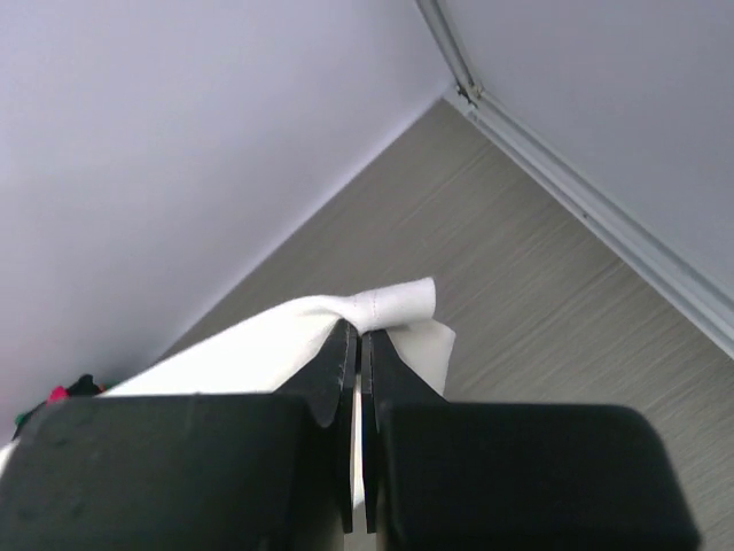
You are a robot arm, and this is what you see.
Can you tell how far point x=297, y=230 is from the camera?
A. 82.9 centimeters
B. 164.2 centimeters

A

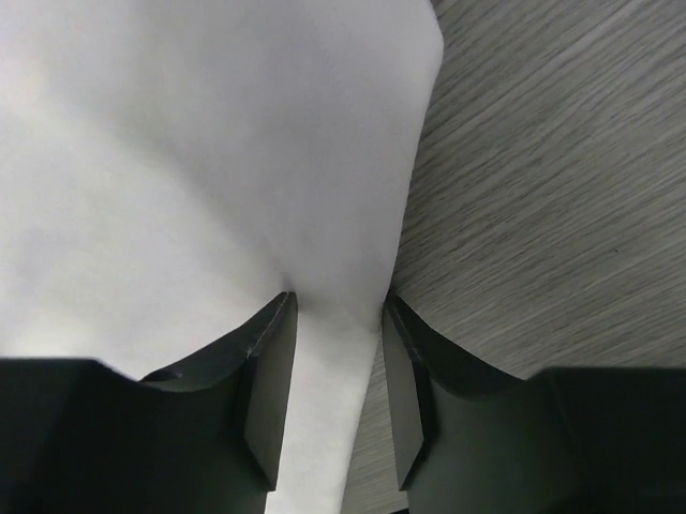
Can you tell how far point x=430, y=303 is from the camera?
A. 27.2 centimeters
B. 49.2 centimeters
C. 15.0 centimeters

C

